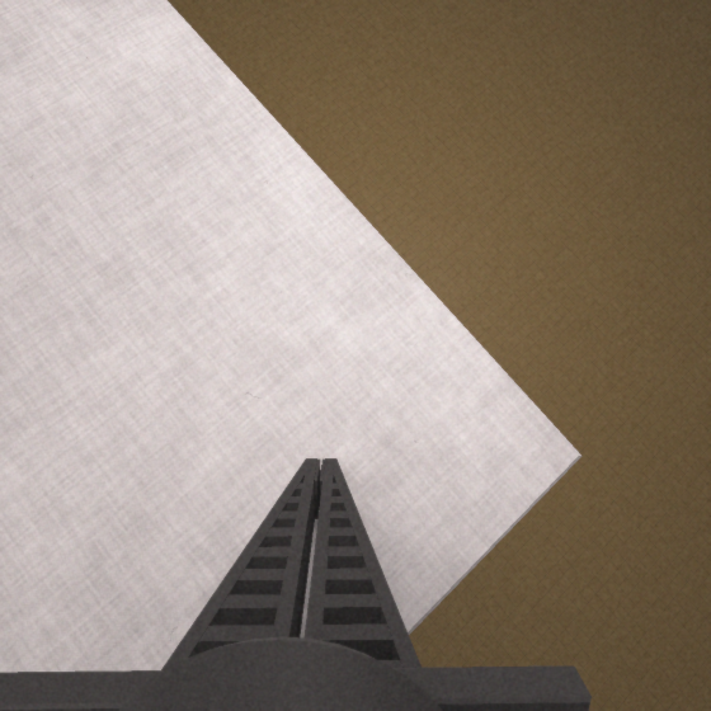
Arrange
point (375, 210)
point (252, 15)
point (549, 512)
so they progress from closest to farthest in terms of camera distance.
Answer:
point (549, 512), point (375, 210), point (252, 15)

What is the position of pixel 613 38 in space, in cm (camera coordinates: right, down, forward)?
(83.2, -102.1, 127.7)

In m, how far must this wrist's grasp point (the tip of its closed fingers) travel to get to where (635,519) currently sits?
1.13

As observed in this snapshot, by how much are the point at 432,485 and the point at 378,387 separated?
1.81 inches

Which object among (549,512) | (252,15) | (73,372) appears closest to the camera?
(73,372)

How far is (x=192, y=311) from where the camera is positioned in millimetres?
172

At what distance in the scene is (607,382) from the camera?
103.4 centimetres

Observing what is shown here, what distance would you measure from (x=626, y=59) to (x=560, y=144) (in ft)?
1.36

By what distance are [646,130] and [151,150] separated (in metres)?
1.54

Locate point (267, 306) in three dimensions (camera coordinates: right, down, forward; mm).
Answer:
(-39, -22, 174)

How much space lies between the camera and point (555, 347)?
41.08 inches

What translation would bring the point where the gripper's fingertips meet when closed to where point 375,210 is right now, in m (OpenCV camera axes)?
(0.067, -0.446, 0.935)

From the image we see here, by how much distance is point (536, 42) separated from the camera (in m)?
1.25

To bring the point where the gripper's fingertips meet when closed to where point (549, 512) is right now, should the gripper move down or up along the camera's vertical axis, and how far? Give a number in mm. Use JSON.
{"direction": "down", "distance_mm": 331}

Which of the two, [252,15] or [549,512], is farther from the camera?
[252,15]

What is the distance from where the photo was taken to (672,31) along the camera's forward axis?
1.30m

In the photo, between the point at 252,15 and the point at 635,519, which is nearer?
the point at 635,519

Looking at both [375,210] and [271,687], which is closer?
[271,687]

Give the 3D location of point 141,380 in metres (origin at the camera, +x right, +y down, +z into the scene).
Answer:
(-0.089, 0.010, 0.164)

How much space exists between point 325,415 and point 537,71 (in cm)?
150.8

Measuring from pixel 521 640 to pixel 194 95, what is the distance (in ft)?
3.72

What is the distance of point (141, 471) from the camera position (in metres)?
0.16

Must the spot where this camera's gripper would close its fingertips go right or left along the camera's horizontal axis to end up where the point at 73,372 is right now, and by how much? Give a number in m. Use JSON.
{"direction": "left", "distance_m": 0.103}

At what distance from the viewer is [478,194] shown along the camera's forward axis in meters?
1.12

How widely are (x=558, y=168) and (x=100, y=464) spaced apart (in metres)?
1.35

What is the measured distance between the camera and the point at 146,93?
0.630 feet

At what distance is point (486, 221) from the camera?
3.627 feet
